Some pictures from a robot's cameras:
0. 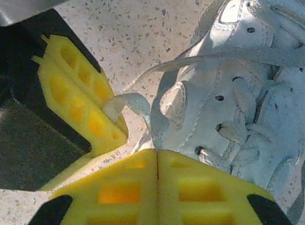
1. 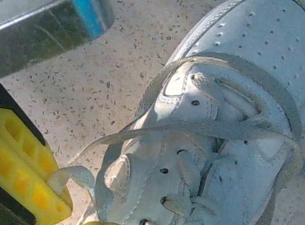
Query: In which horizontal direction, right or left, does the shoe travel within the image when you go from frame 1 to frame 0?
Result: right
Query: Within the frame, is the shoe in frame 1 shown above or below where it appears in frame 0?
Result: below
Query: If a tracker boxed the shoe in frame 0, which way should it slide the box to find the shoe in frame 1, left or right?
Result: left
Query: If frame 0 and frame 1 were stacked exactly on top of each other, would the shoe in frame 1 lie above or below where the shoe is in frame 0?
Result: below
